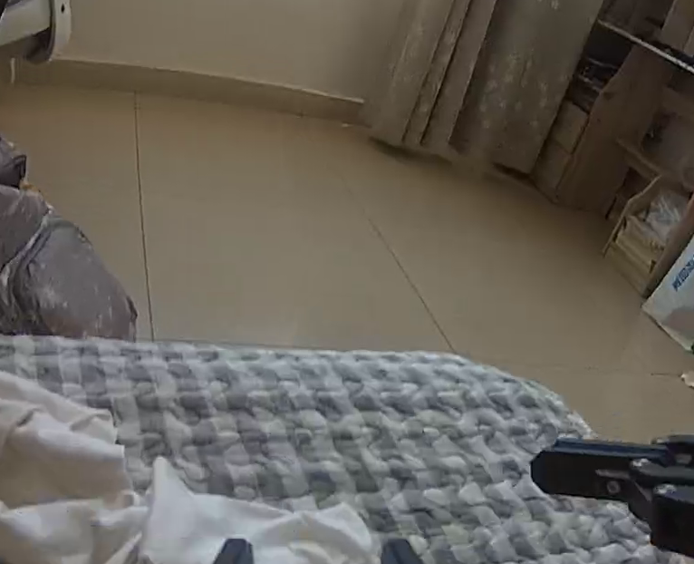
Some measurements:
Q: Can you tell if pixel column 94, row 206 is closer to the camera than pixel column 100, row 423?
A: no
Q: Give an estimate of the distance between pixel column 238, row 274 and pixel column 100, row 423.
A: about 3.3 ft
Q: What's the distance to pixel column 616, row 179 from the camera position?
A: about 8.0 ft
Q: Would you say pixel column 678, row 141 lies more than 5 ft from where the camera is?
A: yes
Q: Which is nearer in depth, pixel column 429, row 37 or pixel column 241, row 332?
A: pixel column 241, row 332
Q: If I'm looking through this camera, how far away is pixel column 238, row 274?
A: about 4.5 ft
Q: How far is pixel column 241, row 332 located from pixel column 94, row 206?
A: about 1.7 ft
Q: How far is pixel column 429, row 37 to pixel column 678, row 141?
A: about 3.2 ft
